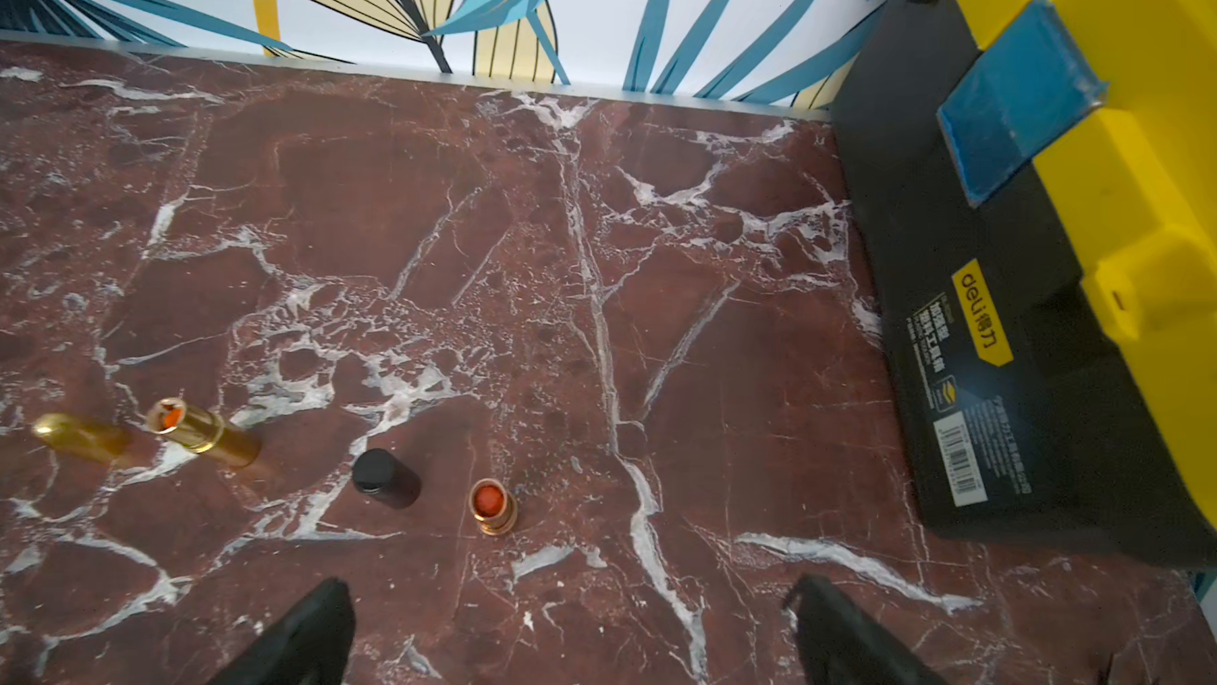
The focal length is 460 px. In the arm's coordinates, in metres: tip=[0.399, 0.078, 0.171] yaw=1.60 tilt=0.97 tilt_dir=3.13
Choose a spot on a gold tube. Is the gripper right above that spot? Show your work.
Gold tube: pixel (179, 421)
Where the gripper would land: (552, 609)
Error right in the image: about -0.173 m
Error up in the image: about 0.067 m
Image right, in the arm's axes = (cos(yaw), sin(yaw)) = (cos(1.60), sin(1.60)) = (-0.029, 1.000)
Image up, in the arm's axes = (-sin(yaw), cos(yaw)) = (-1.000, -0.029)
Move = error right * image right + error up * image up = -0.173 * (-0.029, 1.000) + 0.067 * (-1.000, -0.029) = (-0.062, -0.175) m
New position = tip + move = (0.399, 0.078) + (-0.062, -0.175) = (0.337, -0.097) m
Distance to move = sqrt((-0.062)^2 + (-0.175)^2) = 0.186 m
Lined up (within 0.02 m)? 0.186 >= 0.02, so no
